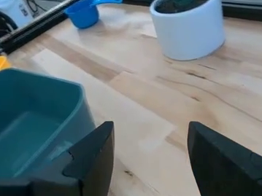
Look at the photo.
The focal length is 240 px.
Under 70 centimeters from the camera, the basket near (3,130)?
yep

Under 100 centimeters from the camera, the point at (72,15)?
yep

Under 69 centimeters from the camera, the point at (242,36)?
yep

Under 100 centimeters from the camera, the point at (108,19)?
yep

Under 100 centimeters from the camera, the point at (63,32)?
yep

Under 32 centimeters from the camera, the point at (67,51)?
nope

